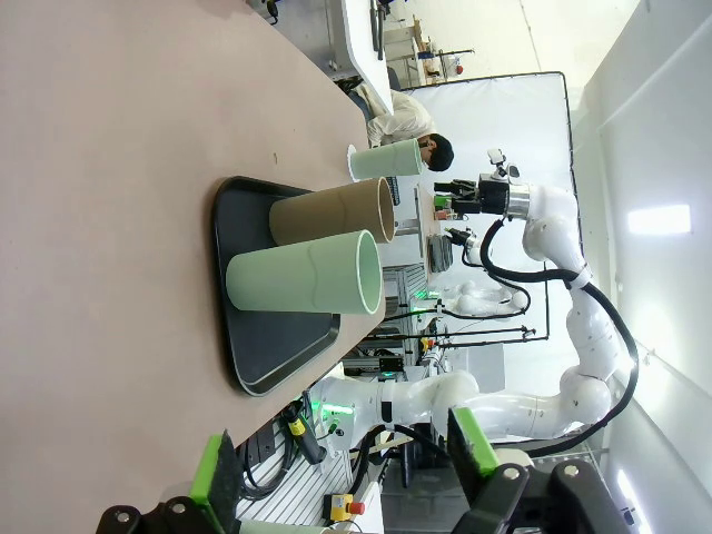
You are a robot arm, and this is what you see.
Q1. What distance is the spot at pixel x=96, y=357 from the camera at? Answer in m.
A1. approx. 0.263 m

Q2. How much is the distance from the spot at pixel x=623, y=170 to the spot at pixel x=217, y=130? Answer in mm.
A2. approx. 3503 mm

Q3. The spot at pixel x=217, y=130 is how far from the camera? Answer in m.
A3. approx. 0.436 m

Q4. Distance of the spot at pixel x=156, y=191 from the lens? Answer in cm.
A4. approx. 34.0 cm

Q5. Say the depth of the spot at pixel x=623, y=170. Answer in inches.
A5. approx. 110.2 in

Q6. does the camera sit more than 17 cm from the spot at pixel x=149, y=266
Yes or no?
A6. yes

